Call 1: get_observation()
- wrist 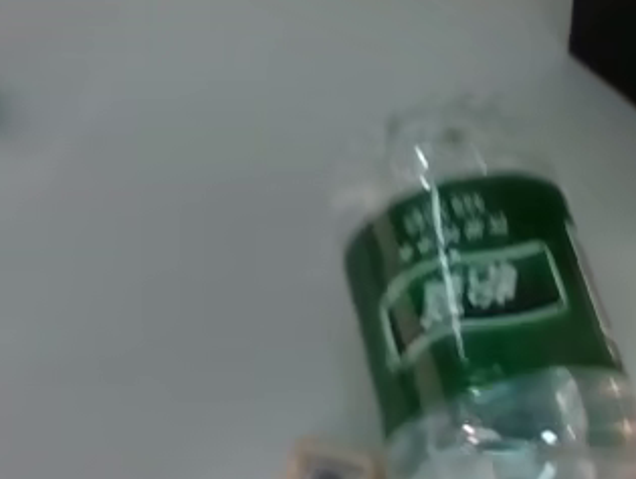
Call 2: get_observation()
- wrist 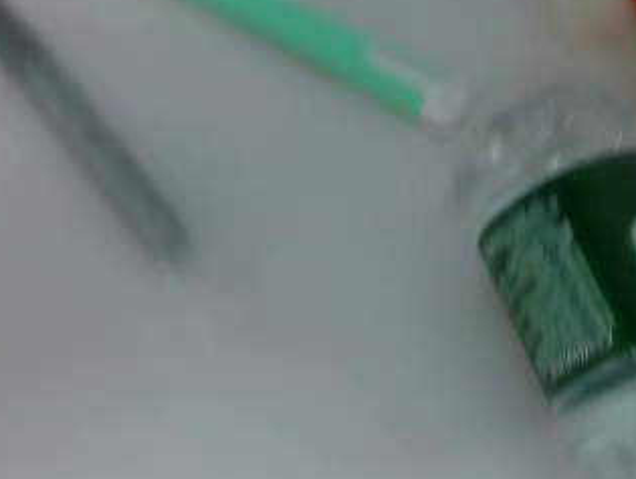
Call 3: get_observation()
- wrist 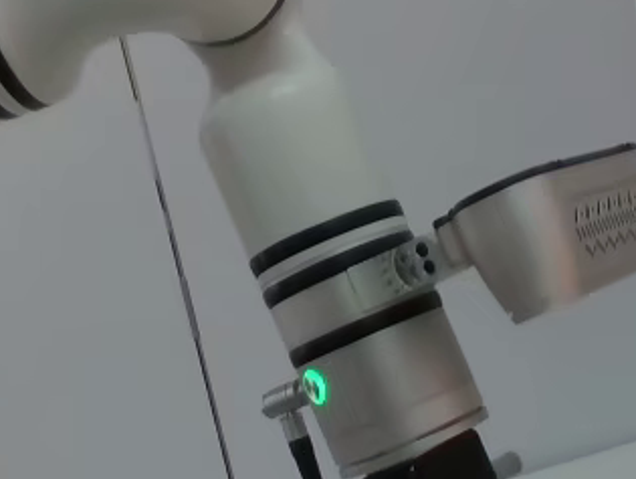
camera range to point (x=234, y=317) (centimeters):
89.9
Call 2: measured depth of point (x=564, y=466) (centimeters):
35.3
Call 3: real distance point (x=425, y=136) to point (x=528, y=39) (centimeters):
11.1
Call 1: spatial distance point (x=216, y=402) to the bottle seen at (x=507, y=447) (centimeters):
10.0
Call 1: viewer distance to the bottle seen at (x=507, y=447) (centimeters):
25.7
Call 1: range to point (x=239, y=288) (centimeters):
35.0
